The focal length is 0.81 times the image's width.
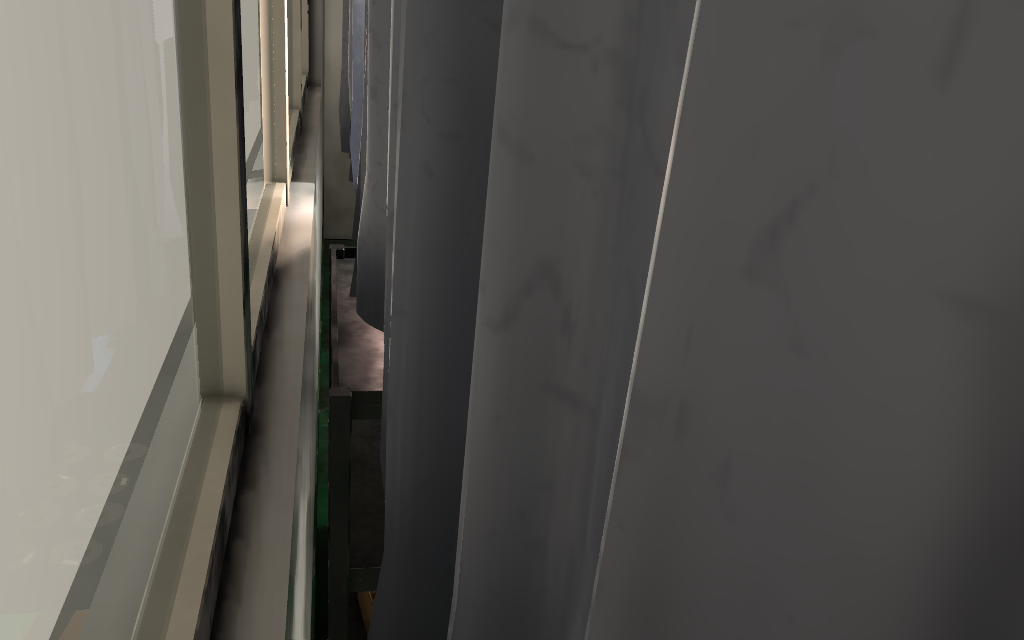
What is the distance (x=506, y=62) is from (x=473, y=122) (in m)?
0.208

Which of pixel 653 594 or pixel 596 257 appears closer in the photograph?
pixel 653 594

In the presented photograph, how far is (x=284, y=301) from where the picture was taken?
4.872ft

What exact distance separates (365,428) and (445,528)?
1.578m

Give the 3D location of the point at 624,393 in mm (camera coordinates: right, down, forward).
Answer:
(49, 32, 359)

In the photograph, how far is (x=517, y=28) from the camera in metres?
0.355

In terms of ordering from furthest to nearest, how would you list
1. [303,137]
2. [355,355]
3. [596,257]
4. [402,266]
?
1. [303,137]
2. [355,355]
3. [402,266]
4. [596,257]

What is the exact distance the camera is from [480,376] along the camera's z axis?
0.418 metres

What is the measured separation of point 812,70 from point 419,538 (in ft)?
1.935

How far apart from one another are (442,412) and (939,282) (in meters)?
0.518

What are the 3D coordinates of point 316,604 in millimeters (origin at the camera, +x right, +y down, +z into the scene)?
(-542, 789, 2306)

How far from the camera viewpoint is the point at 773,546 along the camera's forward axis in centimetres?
20.5

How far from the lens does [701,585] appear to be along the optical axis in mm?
232

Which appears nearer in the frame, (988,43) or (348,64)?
(988,43)

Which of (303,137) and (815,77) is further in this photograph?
(303,137)

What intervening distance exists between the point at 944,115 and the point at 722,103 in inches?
2.10

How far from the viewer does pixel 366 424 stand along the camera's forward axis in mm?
2251

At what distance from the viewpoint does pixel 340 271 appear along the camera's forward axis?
85.77 inches

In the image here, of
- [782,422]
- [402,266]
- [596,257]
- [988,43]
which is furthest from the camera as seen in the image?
[402,266]

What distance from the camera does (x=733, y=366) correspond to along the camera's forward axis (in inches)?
8.21

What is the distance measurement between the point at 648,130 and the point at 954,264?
18.4cm

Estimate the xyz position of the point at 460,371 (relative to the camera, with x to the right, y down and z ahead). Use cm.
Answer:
(-4.0, 4.0, 63.8)

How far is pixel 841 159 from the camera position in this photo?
172 mm
